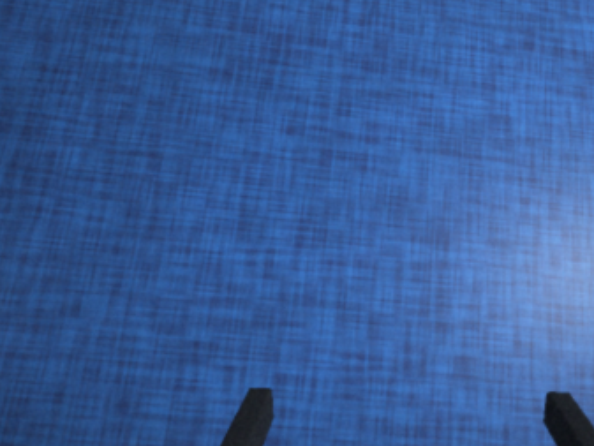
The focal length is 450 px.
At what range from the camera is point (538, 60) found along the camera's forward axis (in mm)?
409

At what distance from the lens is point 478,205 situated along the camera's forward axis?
0.38 meters

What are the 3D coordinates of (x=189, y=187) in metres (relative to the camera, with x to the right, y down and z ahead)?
(-0.084, -0.029, 0.399)

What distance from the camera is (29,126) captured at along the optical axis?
42.4 cm

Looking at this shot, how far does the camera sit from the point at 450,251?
36.6 centimetres

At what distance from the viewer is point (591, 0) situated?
424 millimetres

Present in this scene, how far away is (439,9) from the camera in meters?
0.43

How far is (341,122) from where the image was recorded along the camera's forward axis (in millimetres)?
406

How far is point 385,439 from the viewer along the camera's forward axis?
1.087 feet

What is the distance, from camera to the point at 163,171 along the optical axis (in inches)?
15.92
